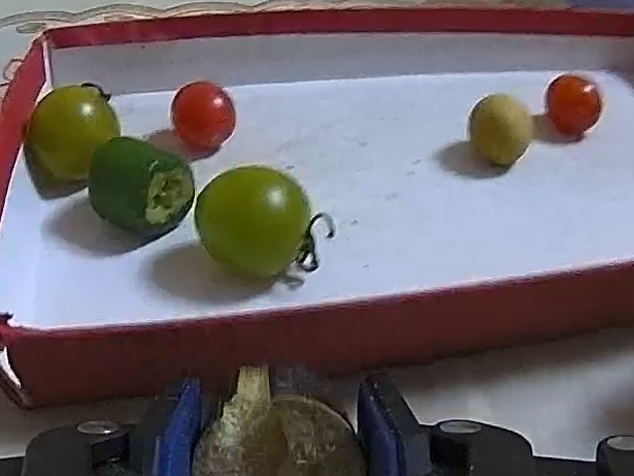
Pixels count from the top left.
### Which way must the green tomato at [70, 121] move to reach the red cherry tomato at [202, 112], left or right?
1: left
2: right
2

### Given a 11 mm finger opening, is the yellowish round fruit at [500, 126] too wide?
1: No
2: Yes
2

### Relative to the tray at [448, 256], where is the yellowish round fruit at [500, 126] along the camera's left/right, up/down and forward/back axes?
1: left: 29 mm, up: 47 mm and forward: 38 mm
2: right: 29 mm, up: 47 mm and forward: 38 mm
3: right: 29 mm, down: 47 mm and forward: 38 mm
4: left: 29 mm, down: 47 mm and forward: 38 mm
2

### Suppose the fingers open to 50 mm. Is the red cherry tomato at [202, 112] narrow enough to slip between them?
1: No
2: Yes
2

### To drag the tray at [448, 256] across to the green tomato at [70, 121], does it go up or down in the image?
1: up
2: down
1

